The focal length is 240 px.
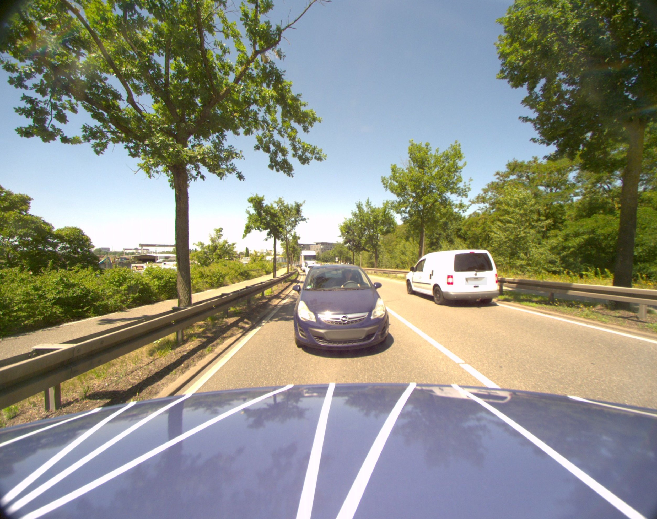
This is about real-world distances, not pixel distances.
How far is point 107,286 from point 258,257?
3780cm

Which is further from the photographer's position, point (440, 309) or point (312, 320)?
point (440, 309)

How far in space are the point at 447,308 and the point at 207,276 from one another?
11.9m

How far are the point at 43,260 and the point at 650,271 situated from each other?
2713 centimetres

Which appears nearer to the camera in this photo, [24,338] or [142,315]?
[24,338]

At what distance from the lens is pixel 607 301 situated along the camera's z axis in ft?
17.2

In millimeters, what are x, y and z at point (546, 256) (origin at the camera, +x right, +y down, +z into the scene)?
(15344, -199, 16478)

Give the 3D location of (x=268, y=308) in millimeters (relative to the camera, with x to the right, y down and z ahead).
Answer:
(-2092, 1720, 8366)

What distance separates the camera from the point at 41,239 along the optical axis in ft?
33.5

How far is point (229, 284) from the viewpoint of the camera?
16.2 metres

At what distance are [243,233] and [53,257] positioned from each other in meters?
8.97

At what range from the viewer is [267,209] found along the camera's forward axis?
1619cm

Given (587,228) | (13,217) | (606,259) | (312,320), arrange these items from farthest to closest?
(606,259) > (587,228) > (13,217) > (312,320)

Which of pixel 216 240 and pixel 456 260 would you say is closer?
pixel 456 260

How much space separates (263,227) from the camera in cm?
1609

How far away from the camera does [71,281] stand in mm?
6265

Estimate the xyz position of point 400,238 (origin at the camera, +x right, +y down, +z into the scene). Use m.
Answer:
(14.34, -4.09, 47.22)

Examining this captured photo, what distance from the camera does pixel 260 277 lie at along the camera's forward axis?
2550cm

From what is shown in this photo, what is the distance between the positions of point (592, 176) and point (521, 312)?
475 cm

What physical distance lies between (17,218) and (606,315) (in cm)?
1906

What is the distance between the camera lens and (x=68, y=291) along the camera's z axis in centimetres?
625

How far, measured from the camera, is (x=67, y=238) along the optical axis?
1149 cm

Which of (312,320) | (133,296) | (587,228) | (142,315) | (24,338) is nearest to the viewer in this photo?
(312,320)
